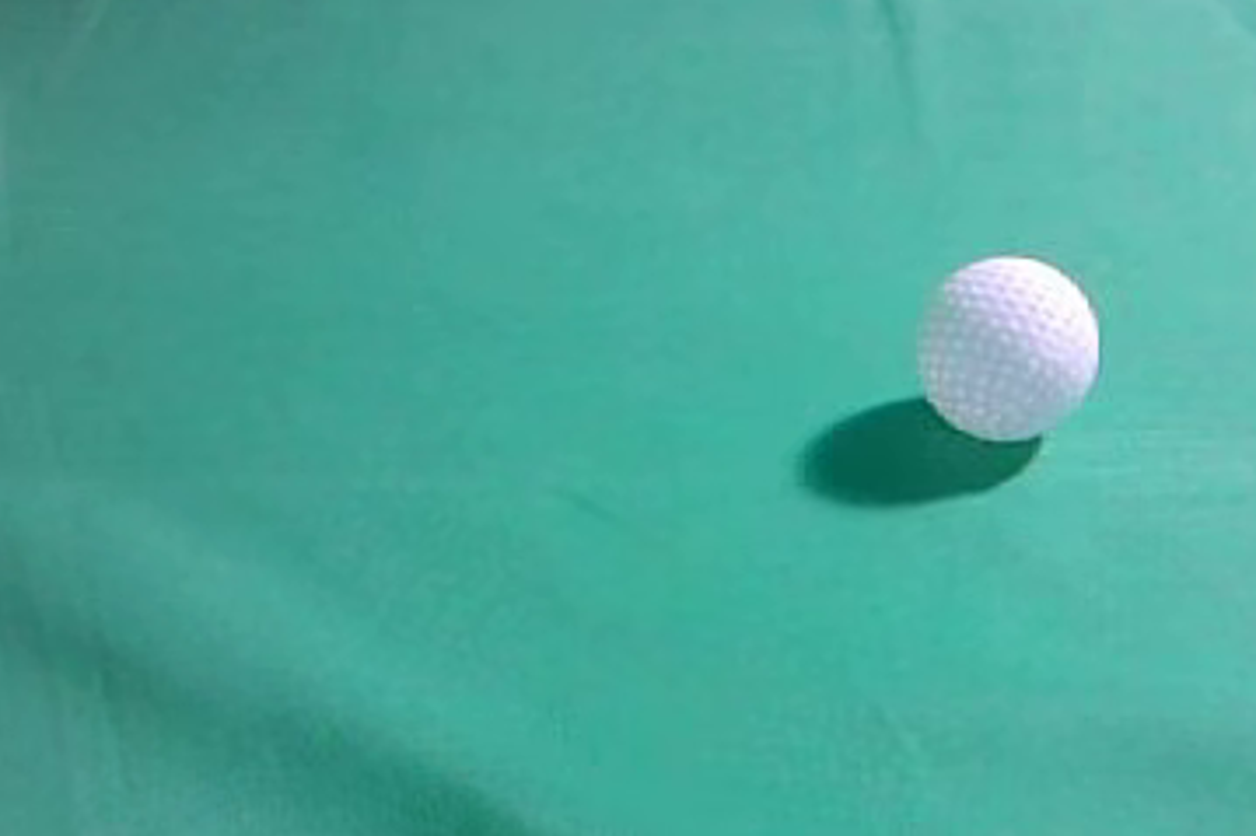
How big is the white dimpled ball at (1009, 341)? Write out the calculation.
Real span ≈ 3.5 cm
Opposite edges: (1009, 257), (1009, 438)
Span in the image = 438 - 257 = 181 px
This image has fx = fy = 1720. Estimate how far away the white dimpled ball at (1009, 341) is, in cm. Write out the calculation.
Depth = focal length * real span / span in the image = 1720 * 3.5 / 181 = 33.3 cm
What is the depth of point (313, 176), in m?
0.43
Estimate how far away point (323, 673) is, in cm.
30.5
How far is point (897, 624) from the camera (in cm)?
31.8
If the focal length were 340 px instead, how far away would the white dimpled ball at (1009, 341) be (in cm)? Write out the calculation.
Depth = focal length * real span / span in the image = 340 * 3.5 / 181 = 6.6 cm
